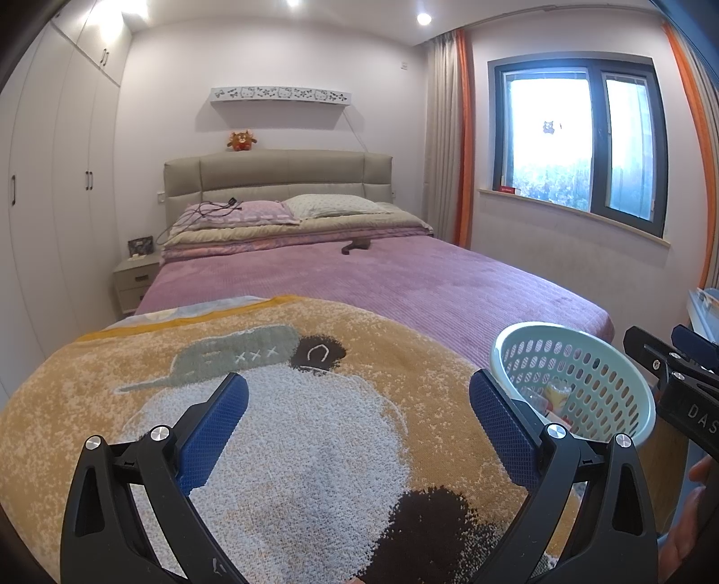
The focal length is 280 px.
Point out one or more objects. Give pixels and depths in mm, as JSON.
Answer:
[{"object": "basket", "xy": [507, 350], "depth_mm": 352}, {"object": "blanket", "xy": [269, 404], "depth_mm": 201}]

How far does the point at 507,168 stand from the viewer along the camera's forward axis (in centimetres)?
186.9

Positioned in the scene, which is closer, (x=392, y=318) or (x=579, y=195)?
(x=392, y=318)

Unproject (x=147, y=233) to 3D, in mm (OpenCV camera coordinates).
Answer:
(-1655, -504, 1644)

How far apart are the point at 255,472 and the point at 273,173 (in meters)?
2.03

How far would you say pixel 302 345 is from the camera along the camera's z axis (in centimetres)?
27.4

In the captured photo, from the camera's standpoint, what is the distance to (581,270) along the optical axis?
4.493 feet

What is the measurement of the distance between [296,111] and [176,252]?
1.50 metres

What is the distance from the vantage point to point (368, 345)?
27.8 centimetres

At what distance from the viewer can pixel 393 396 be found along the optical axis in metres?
0.21

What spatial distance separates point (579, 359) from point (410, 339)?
1.058 ft

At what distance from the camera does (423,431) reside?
0.18 m

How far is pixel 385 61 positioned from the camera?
1.92 m

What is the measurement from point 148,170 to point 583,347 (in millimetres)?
2500

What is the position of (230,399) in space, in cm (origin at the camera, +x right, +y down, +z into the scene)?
(-4.8, 3.7, 8.9)

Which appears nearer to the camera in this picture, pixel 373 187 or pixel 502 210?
pixel 502 210

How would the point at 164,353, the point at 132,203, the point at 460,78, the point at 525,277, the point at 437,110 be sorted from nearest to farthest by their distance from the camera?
the point at 164,353 < the point at 525,277 < the point at 132,203 < the point at 460,78 < the point at 437,110

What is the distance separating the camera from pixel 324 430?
7.25 inches
